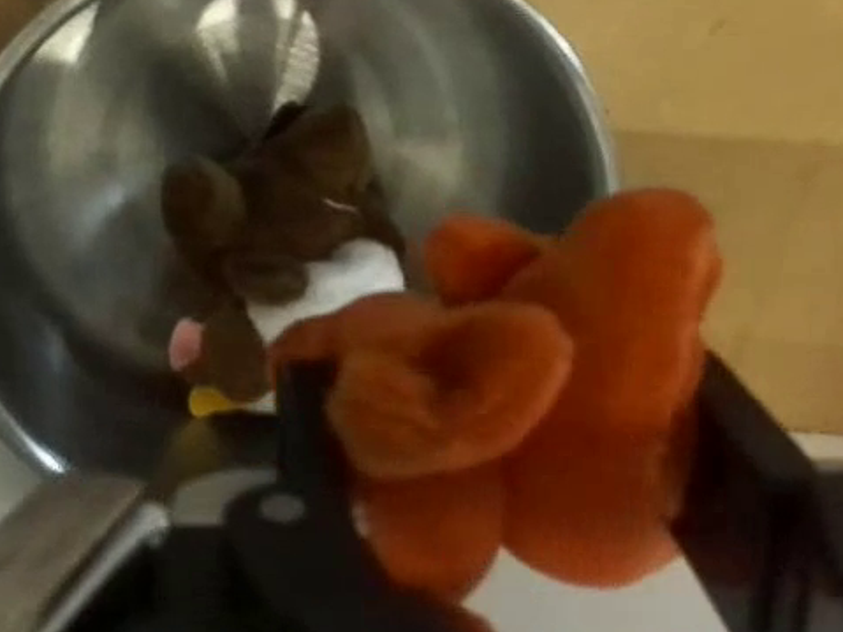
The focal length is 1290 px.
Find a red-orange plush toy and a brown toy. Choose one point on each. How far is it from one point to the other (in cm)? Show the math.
Red-orange plush toy: pixel (511, 395), depth ≈ 14.8 cm
Brown toy: pixel (270, 210), depth ≈ 23.6 cm
Difference across the image ≈ 4.1 cm
Depth difference = 23.6 - 14.8 = 8.8 cm
Straight-line distance = sqrt(difference across the image^2 + depth difference^2) = sqrt(4.1^2 + 8.8^2) = 9.7 cm
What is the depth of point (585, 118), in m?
0.23
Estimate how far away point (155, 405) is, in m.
0.26
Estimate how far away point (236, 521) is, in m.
0.12
